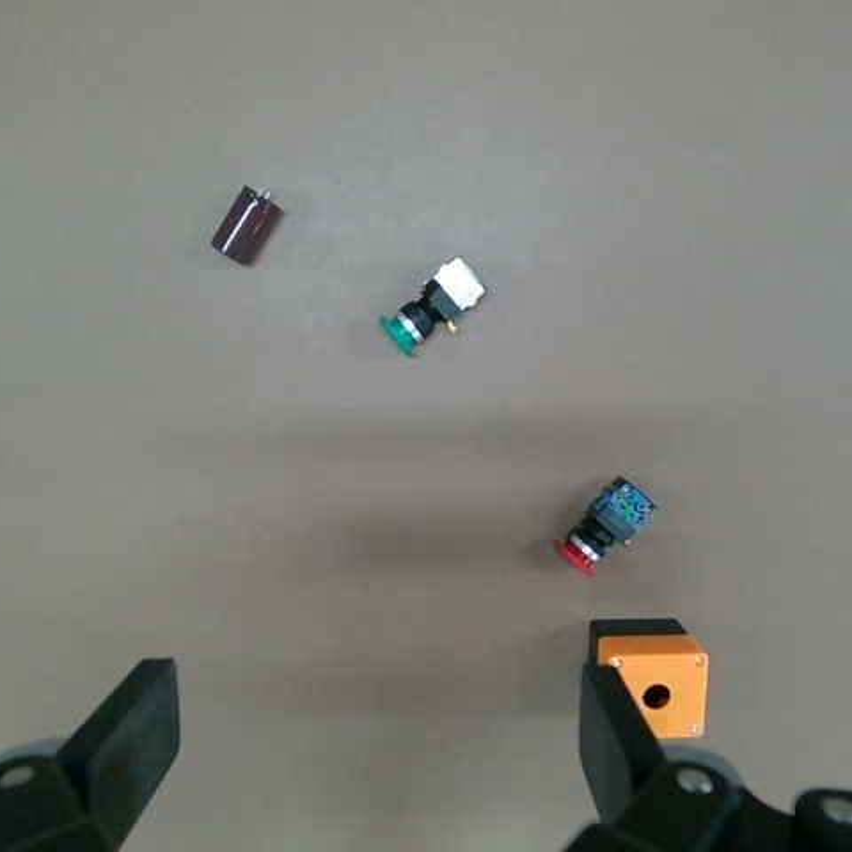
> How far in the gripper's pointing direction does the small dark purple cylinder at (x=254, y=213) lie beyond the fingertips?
Approx. 36.3cm.
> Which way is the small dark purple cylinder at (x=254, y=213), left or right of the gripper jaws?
Left.
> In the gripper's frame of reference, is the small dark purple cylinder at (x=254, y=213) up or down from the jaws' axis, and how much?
Up: 17.7cm.
